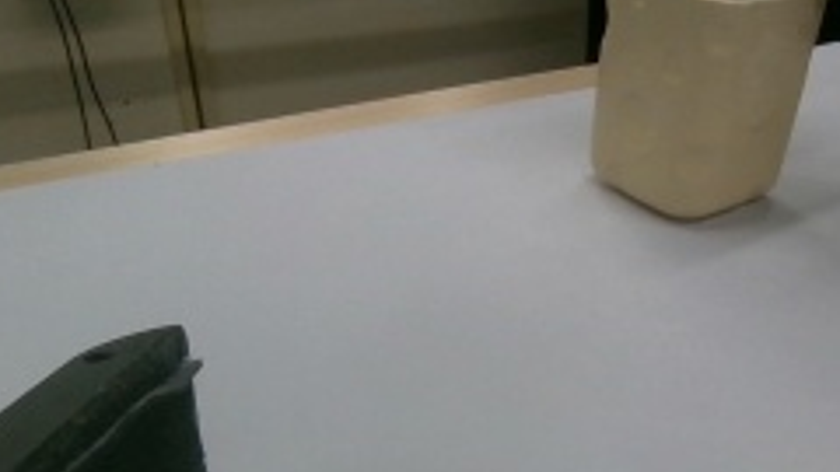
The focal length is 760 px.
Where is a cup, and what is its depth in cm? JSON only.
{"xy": [705, 54], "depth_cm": 33.2}
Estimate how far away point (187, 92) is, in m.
1.466
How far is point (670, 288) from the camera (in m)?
0.335
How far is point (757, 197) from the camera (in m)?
0.404
